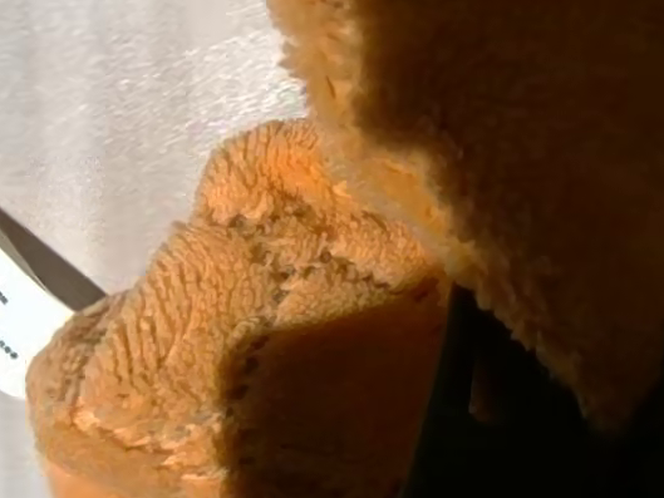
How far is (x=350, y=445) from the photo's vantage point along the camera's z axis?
12.2 cm

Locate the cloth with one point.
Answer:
(581,129)

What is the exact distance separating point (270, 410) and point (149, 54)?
6.7cm

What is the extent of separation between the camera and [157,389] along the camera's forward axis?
5.17 inches

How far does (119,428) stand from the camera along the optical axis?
0.134 metres

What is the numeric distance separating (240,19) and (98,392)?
2.57 inches

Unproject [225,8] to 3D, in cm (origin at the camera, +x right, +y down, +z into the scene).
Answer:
(-1.8, -4.2, 14.5)

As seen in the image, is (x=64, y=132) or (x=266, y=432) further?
(x=64, y=132)

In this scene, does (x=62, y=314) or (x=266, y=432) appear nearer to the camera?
(x=266, y=432)

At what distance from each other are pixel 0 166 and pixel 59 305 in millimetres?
28

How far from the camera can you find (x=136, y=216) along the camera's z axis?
6.26 inches

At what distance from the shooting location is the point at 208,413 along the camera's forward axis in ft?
0.417

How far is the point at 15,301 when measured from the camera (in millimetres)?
168

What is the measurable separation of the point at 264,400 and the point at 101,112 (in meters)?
0.063

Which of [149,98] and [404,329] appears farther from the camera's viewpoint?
[149,98]

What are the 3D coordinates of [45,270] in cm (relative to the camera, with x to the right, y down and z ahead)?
(-5.2, 0.4, 16.7)

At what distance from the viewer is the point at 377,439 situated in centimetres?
12.1

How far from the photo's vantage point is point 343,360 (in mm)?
122
